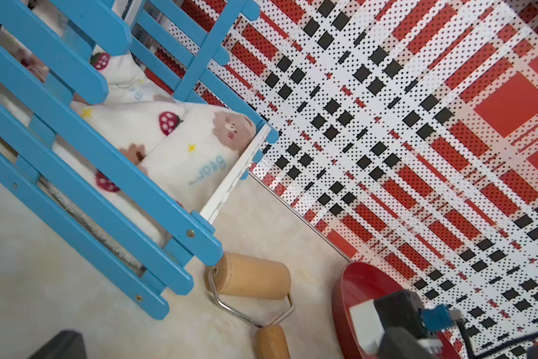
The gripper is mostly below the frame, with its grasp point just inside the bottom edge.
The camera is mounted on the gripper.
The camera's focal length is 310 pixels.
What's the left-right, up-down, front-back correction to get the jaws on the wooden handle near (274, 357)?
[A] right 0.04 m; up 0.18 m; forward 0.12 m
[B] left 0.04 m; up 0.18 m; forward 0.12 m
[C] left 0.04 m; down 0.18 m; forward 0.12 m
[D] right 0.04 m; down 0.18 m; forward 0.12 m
D
